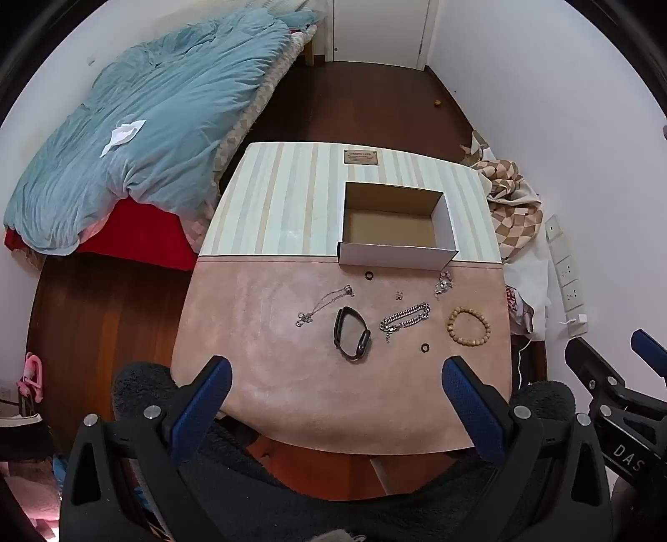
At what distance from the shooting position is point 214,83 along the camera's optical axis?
48.3 centimetres

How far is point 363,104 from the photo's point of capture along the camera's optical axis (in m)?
1.366

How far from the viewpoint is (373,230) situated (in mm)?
445

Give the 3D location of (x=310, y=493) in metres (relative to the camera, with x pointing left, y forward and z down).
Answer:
(0.078, 0.616, 0.679)

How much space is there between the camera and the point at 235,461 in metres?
0.265

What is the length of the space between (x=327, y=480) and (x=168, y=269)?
3.243ft

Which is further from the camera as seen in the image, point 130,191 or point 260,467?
point 130,191

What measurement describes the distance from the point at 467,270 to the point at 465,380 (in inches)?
15.15

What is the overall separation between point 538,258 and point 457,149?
854 millimetres

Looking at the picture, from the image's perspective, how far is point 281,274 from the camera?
0.411m

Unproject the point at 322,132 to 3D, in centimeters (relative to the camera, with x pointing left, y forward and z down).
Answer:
(6.9, 122.8, -82.4)

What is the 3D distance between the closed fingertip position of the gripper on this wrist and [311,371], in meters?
0.244

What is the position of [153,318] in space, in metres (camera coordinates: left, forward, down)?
(0.721, 0.823, 0.141)

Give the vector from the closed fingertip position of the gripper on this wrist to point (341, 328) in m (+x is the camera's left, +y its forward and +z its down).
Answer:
(-0.009, 0.247, 0.032)

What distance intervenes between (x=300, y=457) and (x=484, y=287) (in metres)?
0.711

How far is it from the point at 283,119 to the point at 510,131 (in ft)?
4.109

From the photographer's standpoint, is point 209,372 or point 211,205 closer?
point 209,372

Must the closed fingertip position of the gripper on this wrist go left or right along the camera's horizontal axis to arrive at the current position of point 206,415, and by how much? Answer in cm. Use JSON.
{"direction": "left", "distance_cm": 5.0}

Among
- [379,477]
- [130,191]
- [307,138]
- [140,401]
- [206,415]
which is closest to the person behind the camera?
[206,415]

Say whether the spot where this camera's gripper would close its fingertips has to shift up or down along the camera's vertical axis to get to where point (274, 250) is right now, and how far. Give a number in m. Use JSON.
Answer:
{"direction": "up", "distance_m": 0.091}

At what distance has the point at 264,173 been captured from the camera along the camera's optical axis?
49.9 centimetres

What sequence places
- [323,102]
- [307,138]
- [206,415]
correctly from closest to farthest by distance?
[206,415]
[307,138]
[323,102]

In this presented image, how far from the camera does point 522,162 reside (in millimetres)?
813

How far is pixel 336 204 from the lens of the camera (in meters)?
0.467

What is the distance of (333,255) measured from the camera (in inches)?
16.75

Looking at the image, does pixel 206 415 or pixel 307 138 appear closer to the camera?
pixel 206 415

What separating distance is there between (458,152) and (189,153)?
1.383m
